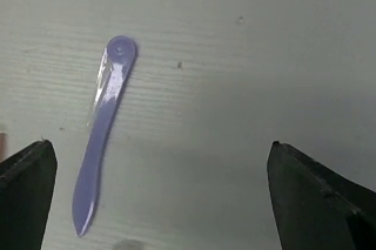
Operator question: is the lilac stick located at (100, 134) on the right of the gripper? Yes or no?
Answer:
No
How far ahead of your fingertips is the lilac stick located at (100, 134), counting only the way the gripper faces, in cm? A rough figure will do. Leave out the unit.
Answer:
6
